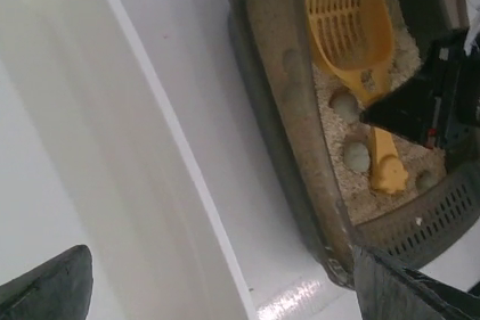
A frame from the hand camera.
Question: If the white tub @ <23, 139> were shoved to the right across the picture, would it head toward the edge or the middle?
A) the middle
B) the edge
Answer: A) the middle

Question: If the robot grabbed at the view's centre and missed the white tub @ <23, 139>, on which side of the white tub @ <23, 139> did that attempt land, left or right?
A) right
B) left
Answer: A) right

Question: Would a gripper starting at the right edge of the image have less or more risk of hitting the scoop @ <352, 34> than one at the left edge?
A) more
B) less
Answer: A) more

